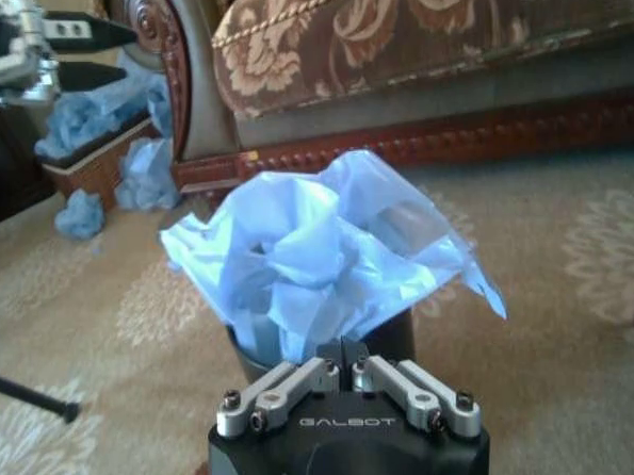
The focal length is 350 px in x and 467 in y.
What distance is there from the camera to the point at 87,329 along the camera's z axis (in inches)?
36.35

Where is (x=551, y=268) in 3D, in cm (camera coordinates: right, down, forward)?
(45.1, 4.5, 66.1)

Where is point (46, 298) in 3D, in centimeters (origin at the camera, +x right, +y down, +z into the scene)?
(-86.0, 14.6, 109.2)

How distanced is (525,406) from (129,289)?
994mm

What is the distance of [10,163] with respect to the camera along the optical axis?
1.768 m

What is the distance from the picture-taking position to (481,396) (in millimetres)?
538

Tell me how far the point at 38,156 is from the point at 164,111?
1.726 feet

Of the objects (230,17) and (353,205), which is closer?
(353,205)

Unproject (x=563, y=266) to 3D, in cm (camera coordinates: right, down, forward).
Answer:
(47.1, 4.2, 65.8)

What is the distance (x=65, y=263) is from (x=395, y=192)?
1.311 m

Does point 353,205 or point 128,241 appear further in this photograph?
point 128,241

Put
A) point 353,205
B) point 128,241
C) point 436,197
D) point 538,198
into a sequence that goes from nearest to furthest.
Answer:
point 353,205
point 538,198
point 436,197
point 128,241

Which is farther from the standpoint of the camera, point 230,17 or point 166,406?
point 230,17

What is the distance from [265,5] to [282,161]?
30.9cm

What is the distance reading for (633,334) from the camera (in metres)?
0.536

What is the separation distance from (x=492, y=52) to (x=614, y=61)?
0.251m

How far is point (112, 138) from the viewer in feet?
4.681

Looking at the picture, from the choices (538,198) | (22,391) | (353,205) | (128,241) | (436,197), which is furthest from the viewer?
(128,241)

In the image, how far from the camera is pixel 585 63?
696 mm

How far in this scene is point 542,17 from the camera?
0.612 m

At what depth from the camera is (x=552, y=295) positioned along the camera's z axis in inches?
24.53

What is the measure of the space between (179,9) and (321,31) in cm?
40.1

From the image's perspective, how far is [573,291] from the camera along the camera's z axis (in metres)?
0.617
